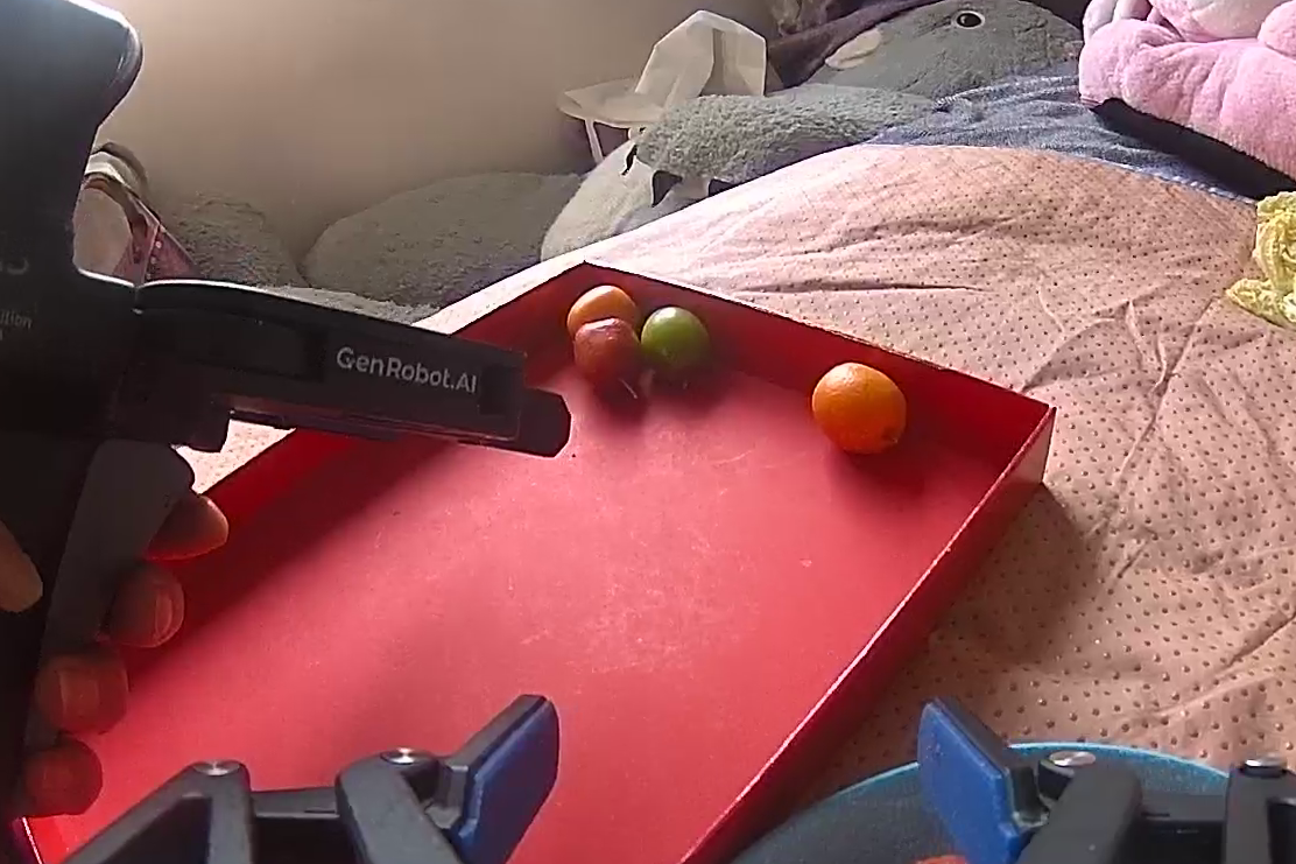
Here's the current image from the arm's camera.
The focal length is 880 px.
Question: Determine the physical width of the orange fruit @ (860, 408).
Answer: ~3.4 cm

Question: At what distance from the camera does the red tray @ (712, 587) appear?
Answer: ~28.2 cm

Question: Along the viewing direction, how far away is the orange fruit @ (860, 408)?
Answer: ~31.0 cm

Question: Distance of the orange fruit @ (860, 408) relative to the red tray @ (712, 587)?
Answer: ~8.5 cm

